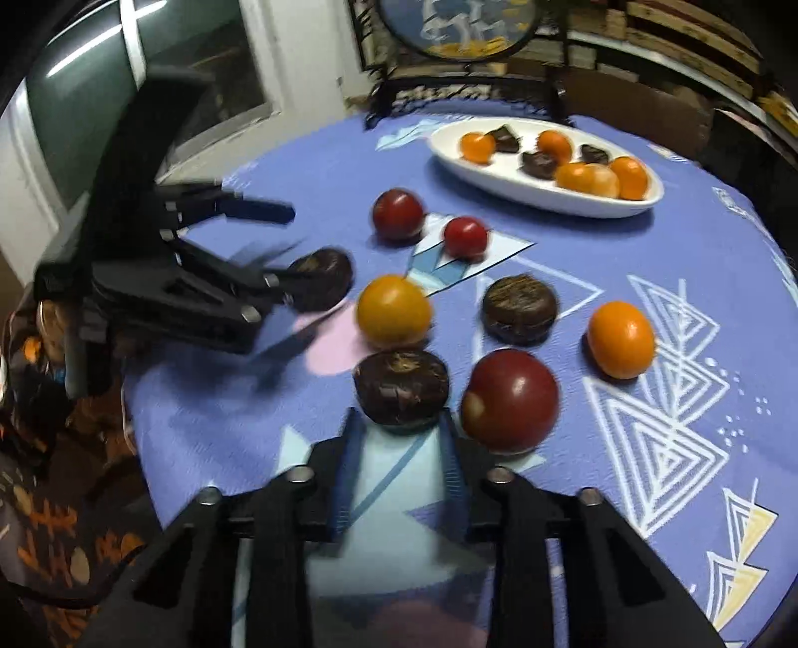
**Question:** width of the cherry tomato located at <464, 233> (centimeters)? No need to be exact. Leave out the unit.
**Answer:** 3

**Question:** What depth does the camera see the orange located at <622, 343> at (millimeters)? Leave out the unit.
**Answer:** 113

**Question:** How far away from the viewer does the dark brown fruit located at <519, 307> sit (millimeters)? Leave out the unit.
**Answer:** 140

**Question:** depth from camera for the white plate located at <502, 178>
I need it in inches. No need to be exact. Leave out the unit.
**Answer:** 8

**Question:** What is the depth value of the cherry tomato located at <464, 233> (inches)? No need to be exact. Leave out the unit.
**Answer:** 7

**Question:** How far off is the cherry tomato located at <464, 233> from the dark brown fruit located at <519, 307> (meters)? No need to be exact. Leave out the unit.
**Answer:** 0.07

